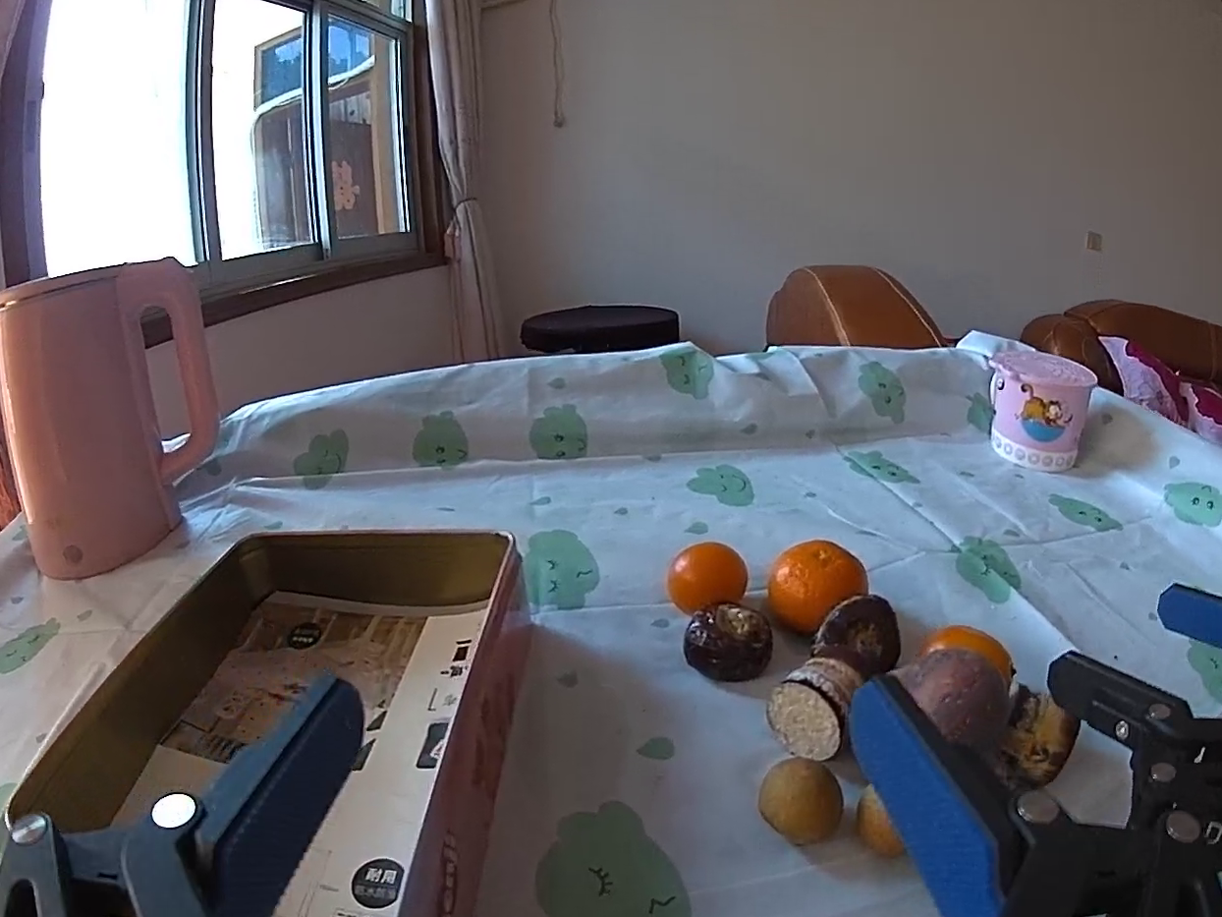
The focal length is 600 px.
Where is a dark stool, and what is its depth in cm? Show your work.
Location: (598, 326)
Opposite edges: (519, 334), (679, 323)
Apparent size = √((679 − 519)² + (334 − 323)²) = 160 px
Physical size ≈ 57.6 cm
Depth = focal length × physical size / apparent size = 600 × 57.6 / 160 = 216.0 cm
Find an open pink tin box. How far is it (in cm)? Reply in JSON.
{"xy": [234, 691], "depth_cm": 22.5}
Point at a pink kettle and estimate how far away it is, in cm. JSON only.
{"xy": [98, 420], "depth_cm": 30.3}
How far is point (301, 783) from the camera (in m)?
0.081
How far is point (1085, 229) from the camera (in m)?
1.863
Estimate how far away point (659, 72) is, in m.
2.015
